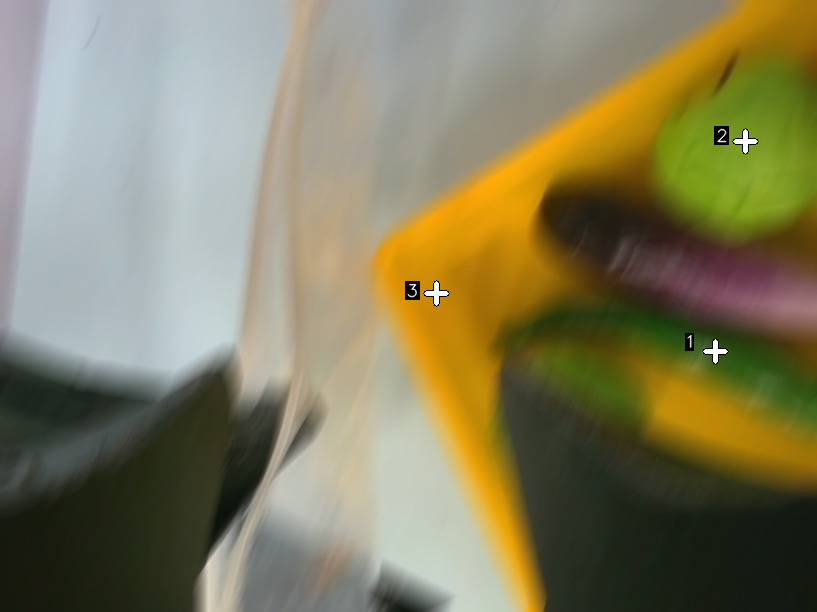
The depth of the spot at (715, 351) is 9.8 inches.
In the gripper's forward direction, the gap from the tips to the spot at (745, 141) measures 4.0 inches.
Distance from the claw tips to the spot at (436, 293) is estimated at 7.2 inches.
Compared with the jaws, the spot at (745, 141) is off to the right.
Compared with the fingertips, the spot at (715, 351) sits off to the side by 6.3 inches right.
